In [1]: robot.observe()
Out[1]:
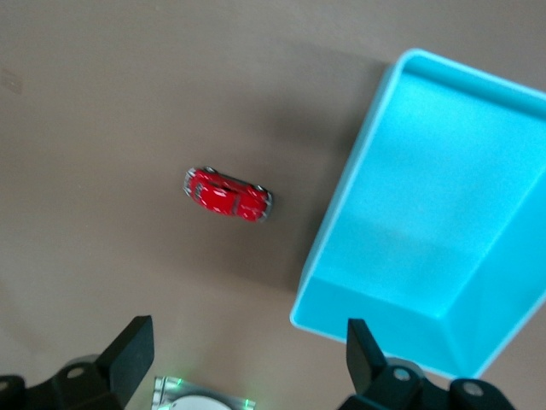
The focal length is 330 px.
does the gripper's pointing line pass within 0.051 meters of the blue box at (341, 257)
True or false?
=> false
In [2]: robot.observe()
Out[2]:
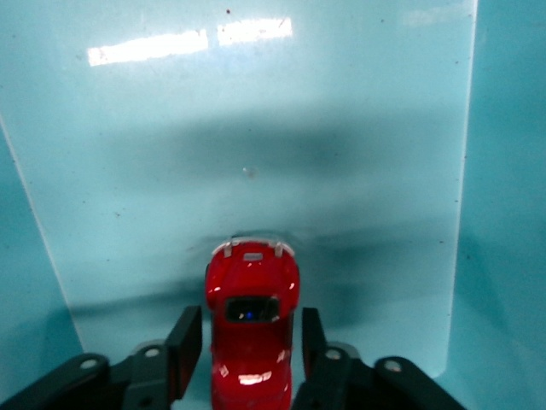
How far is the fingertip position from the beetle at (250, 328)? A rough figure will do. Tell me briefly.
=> Estimated at 0.02 meters.
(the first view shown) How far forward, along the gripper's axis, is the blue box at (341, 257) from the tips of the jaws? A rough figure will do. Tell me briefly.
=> Estimated 0.31 meters.
